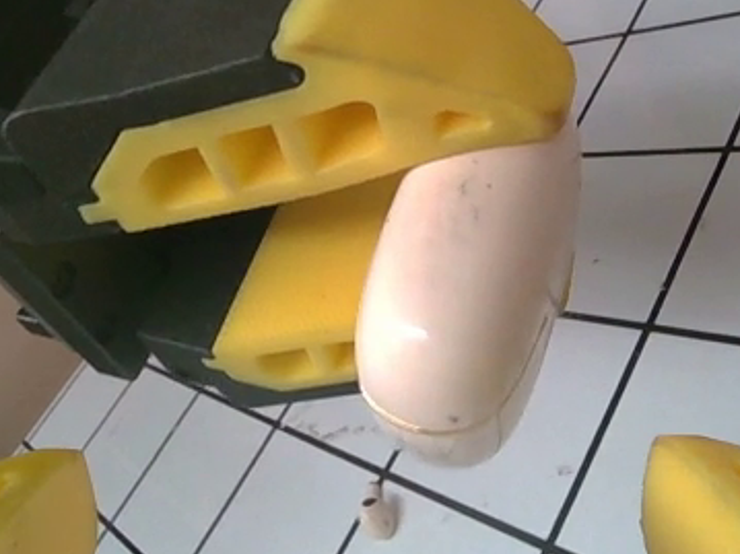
Should the jaws be shifted right to match up with the case?

yep

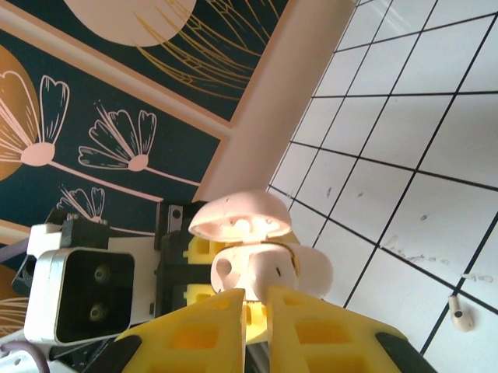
Should the jaws be shifted right to match up with the loose earbud seen at (463, 315)?

yep

